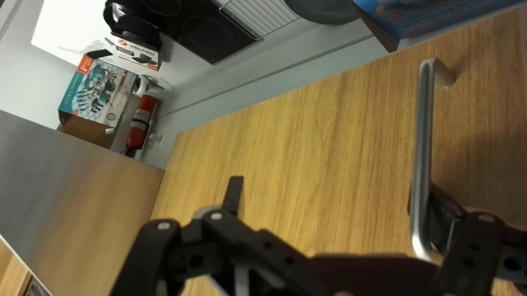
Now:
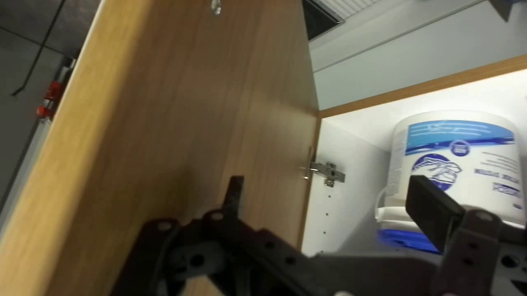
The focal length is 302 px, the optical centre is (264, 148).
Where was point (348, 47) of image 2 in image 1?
[266, 66]
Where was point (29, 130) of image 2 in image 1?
out of view
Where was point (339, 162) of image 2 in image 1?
hidden
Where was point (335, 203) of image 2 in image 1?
hidden
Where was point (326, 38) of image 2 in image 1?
[246, 54]
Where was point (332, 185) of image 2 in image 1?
hidden
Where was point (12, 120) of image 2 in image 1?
out of view
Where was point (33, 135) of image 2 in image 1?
out of view
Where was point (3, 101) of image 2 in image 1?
out of view
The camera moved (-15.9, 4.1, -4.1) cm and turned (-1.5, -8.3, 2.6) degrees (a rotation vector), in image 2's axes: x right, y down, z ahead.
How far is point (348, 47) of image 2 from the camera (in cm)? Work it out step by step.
Match in image 1: (266, 66)
Lens distortion: small
Without the rotation = (266, 66) rotated by (1.5, 8.3, -2.6) degrees = (306, 55)
Parallax in x = 306 - 348 = -42 px
Pixels from centre = 306 - 264 = 42 px
Depth = (focal length * move right - pixels from centre * move ahead) / parallax = (302 * (-15.9) - 42 * (-4.1)) / (-42) = (-4801.8 - (-172.2)) / (-42) = -4629.6 / (-42) = 110.2 cm
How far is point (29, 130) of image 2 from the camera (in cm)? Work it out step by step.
Match in image 1: out of view, so can't triangulate
Depth: about 443.0 cm
